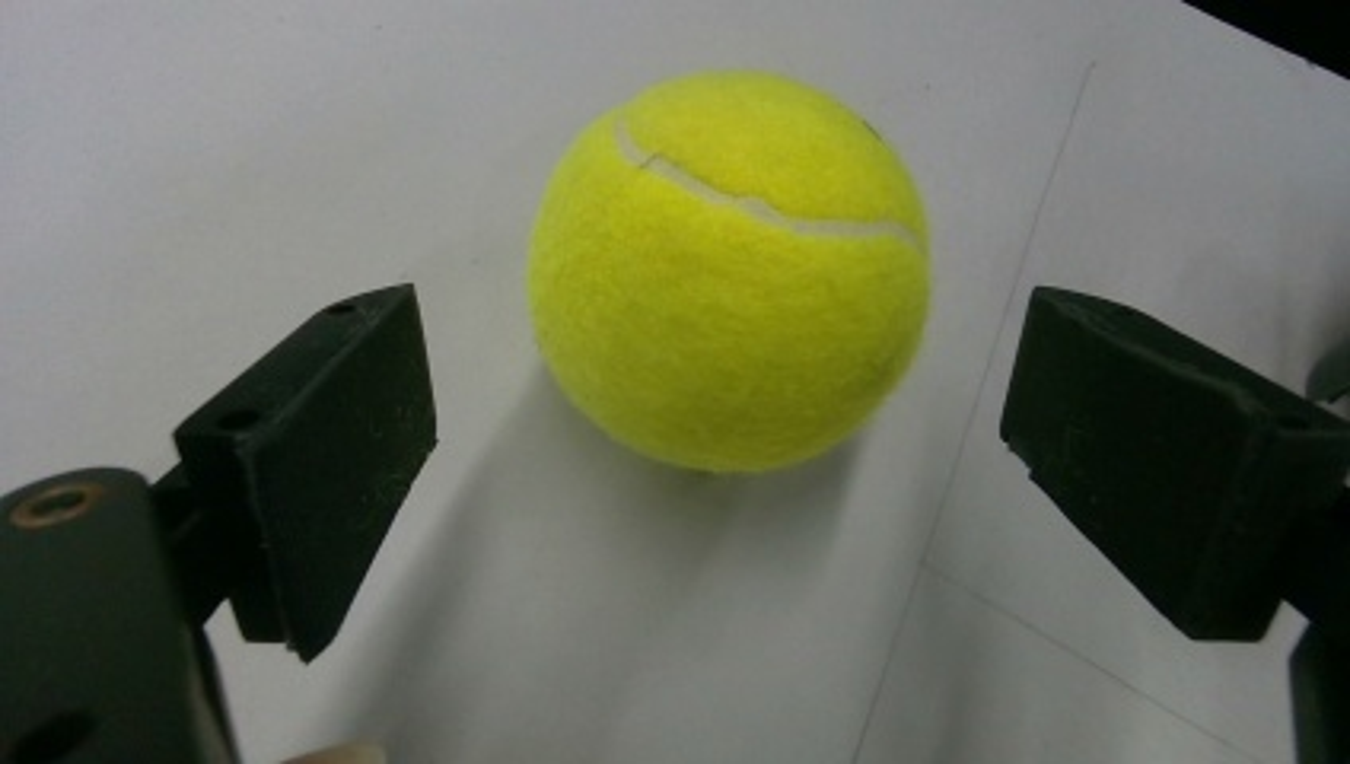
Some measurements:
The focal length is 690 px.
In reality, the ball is 2.3 inches wide.
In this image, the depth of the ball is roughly 3.4 inches.
